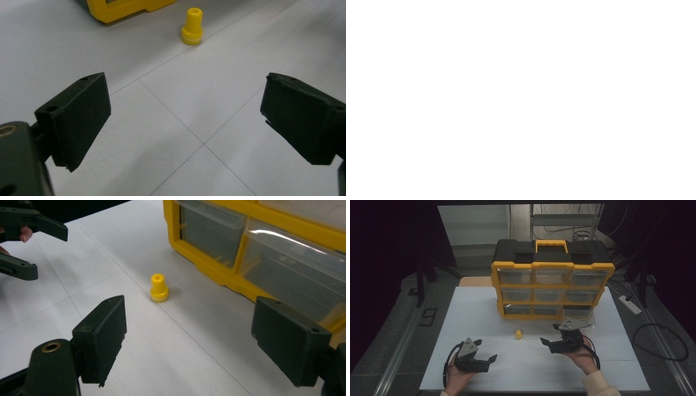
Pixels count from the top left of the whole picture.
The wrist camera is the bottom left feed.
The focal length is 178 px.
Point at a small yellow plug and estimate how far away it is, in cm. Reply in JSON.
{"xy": [159, 287], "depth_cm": 23.5}
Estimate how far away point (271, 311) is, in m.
0.084
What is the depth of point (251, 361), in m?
0.195
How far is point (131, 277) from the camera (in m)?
0.291
